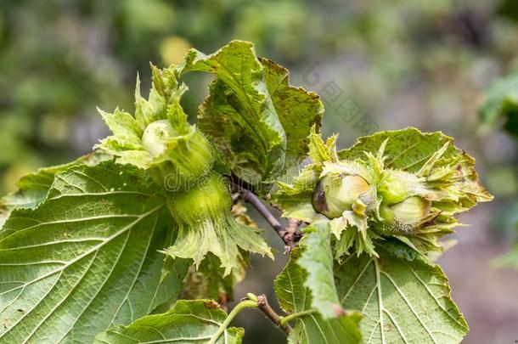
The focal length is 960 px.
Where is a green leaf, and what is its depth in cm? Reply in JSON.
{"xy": [241, 112], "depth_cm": 30.8}
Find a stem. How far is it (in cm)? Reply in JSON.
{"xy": [272, 220], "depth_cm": 32.3}
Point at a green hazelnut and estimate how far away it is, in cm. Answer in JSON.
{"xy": [339, 194], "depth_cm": 28.7}
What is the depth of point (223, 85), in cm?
30.4
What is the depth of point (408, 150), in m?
0.31
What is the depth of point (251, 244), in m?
0.30
